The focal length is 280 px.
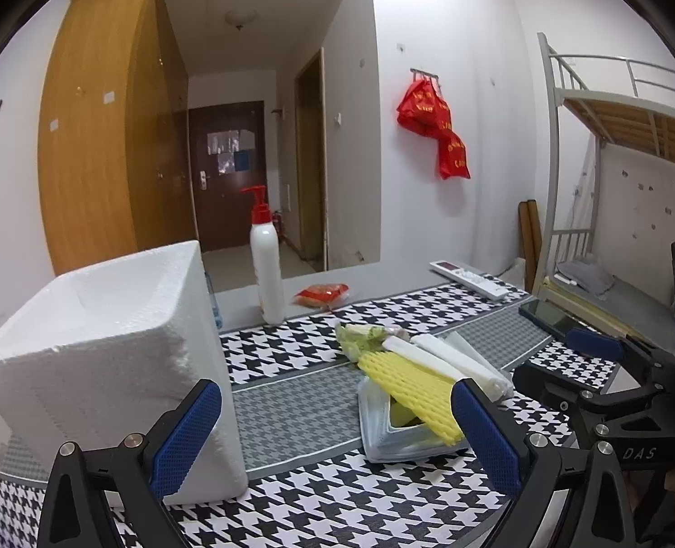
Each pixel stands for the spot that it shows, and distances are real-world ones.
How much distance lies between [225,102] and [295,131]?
56.64 inches

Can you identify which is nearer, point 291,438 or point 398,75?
point 291,438

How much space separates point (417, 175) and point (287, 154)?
2.069 metres

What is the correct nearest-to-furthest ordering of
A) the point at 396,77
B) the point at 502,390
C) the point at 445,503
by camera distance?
the point at 445,503
the point at 502,390
the point at 396,77

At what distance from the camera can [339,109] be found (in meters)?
1.667

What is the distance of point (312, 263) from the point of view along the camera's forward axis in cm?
293.4

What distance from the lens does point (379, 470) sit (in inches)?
7.13

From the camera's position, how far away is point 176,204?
2227 millimetres

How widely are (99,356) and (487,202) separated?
81.91 inches

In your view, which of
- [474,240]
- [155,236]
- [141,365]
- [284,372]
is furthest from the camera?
[474,240]

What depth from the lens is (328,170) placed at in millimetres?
2016

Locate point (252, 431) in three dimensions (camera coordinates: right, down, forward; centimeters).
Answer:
(-8.0, 14.5, 22.1)

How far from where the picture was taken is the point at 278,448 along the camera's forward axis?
203 millimetres

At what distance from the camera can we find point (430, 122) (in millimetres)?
1253

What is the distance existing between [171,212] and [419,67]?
6.826 ft

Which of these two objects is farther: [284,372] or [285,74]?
[285,74]

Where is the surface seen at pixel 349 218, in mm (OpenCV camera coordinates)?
(78, -369, 1836)

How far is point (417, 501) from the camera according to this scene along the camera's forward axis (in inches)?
5.90

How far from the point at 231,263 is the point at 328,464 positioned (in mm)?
3140

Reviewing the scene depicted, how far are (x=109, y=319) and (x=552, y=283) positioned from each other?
5.661 ft

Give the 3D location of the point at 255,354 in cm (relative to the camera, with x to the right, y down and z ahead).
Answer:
(-10.5, 10.2, 33.4)

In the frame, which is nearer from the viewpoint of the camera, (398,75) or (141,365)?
(141,365)

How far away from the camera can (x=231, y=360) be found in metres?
0.322
